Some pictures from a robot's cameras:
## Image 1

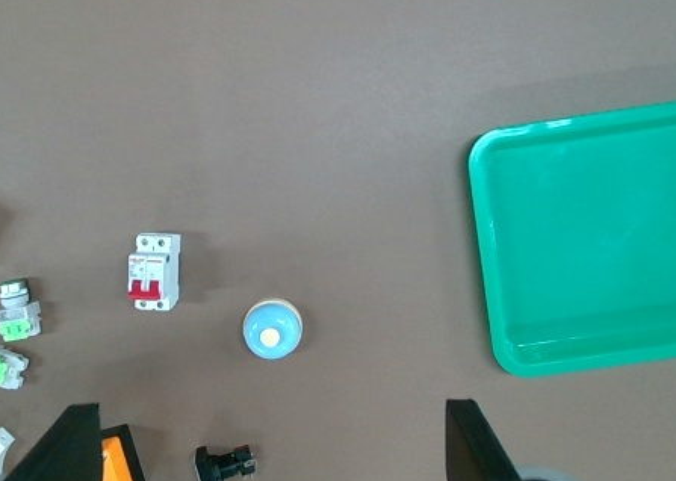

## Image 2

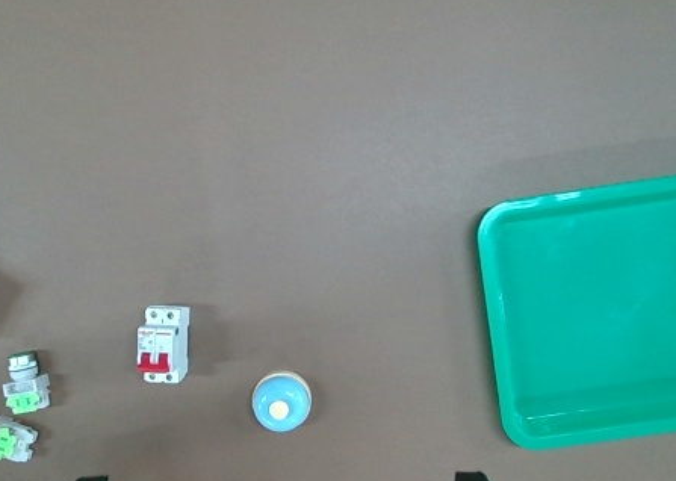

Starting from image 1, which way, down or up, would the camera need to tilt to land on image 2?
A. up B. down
A. up
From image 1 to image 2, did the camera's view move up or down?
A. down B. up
B. up
